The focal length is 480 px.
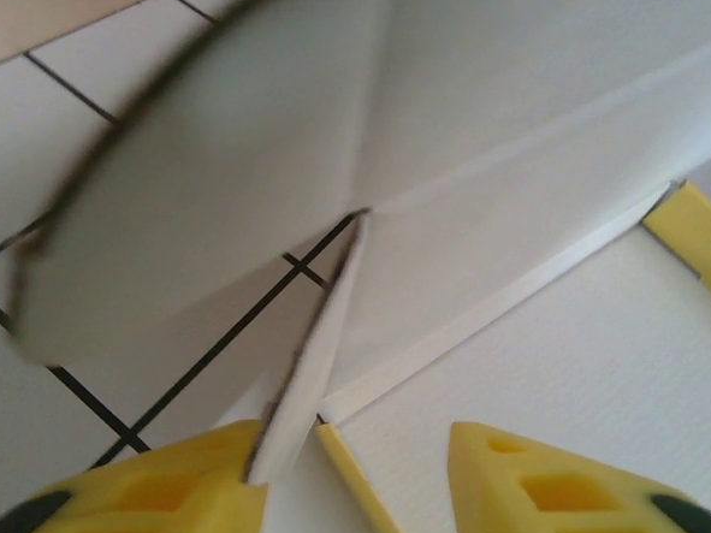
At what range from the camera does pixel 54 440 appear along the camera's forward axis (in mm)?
169

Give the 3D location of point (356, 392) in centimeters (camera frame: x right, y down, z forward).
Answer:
(0.0, 5.3, 19.8)

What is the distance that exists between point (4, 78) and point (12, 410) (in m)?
0.18

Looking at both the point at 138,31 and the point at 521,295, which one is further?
the point at 138,31

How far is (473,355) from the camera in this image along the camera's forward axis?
0.22 metres

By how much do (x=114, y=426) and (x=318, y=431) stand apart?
76 mm

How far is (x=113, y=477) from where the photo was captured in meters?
0.07

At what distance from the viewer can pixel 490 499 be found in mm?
68

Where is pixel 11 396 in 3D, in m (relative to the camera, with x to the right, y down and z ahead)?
(-0.128, 0.048, 0.173)

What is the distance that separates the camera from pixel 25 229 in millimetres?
208

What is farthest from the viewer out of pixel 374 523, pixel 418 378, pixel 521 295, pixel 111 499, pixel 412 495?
pixel 521 295

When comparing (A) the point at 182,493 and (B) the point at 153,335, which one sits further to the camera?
(B) the point at 153,335

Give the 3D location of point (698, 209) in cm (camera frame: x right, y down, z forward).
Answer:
(17.7, -2.9, 24.5)

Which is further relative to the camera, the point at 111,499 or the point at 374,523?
the point at 374,523

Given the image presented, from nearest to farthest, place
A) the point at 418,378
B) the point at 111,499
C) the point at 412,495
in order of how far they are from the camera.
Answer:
the point at 111,499
the point at 412,495
the point at 418,378

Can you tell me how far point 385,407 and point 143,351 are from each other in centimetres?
10.2

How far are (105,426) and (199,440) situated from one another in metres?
0.12

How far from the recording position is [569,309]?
0.24 metres

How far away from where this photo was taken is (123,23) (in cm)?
28.5

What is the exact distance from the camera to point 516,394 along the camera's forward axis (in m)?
0.21

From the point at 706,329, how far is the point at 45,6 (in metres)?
0.39

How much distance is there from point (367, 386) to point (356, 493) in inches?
1.81

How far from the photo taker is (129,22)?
287mm
